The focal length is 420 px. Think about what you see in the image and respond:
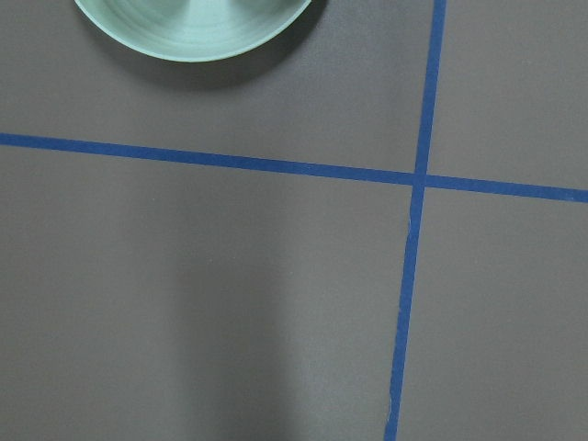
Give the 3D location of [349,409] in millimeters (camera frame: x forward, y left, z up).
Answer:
(364, -48, -164)

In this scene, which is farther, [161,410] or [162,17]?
[161,410]

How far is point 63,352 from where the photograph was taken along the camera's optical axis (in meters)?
0.372

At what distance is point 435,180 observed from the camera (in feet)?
1.160

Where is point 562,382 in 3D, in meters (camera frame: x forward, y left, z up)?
(0.356, -0.227, -0.138)

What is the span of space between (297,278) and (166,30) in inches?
9.12

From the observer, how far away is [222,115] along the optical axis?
0.358m

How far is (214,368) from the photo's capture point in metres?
0.367

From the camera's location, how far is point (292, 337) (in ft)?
1.193

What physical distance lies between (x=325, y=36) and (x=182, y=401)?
335 millimetres

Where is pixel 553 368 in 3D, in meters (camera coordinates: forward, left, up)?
(0.356, -0.219, -0.127)

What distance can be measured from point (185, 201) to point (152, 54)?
0.119 m

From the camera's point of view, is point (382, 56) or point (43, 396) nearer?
point (382, 56)

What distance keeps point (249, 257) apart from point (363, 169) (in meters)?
0.122

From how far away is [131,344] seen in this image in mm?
369

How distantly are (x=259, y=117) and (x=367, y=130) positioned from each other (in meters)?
0.092

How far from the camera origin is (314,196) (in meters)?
0.358

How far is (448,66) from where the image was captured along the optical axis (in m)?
0.349

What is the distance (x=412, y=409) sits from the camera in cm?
36.2

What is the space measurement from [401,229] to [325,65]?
15.1 centimetres
